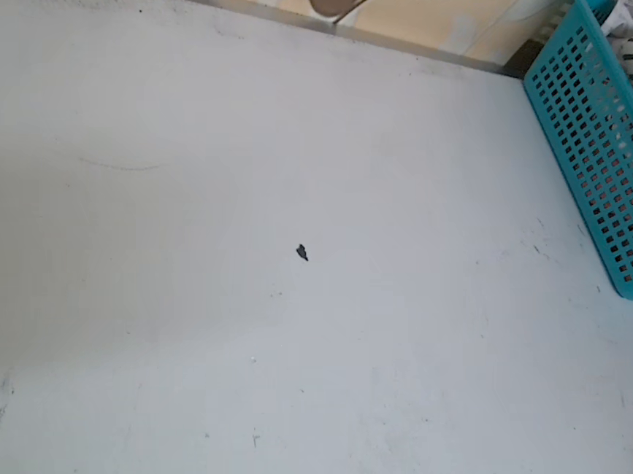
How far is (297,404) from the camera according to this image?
291 millimetres

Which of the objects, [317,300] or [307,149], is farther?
[307,149]

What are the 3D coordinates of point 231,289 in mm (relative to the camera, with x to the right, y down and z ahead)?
(-54, 31, 302)

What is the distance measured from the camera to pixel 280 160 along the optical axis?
367 mm

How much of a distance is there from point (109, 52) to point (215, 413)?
0.233 m

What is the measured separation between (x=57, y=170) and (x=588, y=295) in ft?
1.613

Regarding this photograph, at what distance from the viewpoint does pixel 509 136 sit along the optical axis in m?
0.562

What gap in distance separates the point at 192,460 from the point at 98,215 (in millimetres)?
139

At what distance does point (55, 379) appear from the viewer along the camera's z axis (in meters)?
0.231

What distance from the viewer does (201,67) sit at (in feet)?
1.202

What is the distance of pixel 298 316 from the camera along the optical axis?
12.51 inches

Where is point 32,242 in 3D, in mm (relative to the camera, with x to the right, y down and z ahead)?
(-151, 3, 253)

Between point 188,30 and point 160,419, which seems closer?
point 160,419

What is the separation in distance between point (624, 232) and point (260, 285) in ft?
1.347

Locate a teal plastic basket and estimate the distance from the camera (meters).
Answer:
[600, 148], 0.536 meters

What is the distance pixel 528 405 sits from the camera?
15.57 inches

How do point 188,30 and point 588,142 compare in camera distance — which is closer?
point 188,30

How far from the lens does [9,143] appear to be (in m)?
0.269
